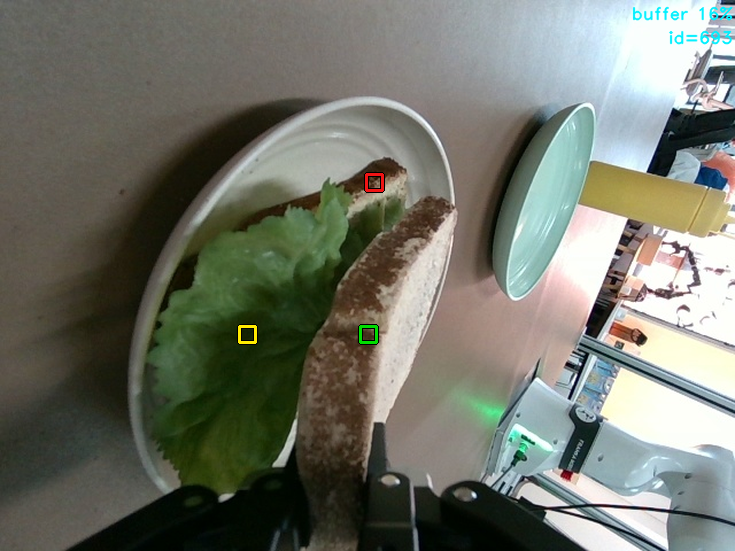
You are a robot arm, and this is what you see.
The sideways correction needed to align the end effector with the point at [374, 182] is 1.2 cm to the right.
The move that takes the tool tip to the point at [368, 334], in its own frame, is 1.0 cm to the right, 5.2 cm up and 4.2 cm back.
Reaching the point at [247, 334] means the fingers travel 3.1 cm to the left, 4.6 cm up and 1.3 cm back.
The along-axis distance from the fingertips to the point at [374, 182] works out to 5.4 cm.
